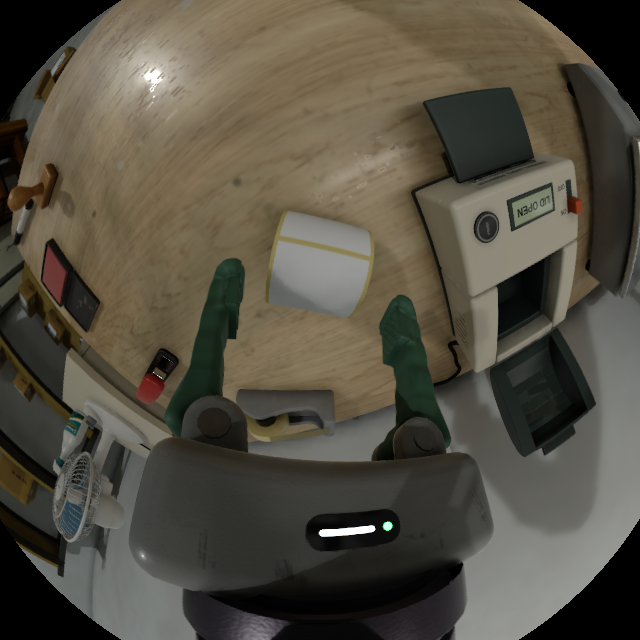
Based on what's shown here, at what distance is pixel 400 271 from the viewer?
213 millimetres

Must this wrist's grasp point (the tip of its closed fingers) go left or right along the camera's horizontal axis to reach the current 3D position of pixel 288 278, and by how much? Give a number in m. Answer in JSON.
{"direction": "left", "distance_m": 0.018}

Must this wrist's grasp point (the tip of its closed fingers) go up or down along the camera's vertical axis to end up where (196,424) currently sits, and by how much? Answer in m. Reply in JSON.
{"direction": "down", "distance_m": 0.041}

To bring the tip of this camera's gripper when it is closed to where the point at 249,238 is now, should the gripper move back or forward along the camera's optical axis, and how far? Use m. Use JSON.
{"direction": "forward", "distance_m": 0.056}

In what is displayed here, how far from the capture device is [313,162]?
0.152 metres

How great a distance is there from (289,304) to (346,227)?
6.7 centimetres

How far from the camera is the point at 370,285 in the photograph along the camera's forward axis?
0.733 ft

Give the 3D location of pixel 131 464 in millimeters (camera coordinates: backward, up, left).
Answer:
(-724, -762, 994)

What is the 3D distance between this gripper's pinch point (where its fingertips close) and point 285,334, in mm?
136

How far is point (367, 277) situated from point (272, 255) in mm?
61

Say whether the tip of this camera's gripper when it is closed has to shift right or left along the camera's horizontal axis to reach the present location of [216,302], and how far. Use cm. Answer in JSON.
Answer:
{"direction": "left", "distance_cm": 4.4}

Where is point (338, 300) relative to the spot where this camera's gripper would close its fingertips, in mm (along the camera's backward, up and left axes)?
(-14, -1, -14)

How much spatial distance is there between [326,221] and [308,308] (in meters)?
0.063

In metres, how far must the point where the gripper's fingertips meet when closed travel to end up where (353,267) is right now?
0.030

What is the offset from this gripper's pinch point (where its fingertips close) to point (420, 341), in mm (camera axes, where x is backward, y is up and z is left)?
(25, -25, -54)

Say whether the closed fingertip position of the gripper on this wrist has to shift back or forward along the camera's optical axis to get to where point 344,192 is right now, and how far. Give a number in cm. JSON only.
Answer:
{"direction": "forward", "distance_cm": 3.3}

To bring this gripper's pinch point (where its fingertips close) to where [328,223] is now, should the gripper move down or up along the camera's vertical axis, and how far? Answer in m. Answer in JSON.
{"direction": "up", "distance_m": 0.051}

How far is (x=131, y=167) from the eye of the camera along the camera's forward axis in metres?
0.131

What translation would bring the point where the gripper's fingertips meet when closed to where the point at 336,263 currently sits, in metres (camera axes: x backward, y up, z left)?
(-0.002, 0.021, -0.012)

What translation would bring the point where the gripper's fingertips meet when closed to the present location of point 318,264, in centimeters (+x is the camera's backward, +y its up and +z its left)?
(-0.1, 2.0, -0.1)
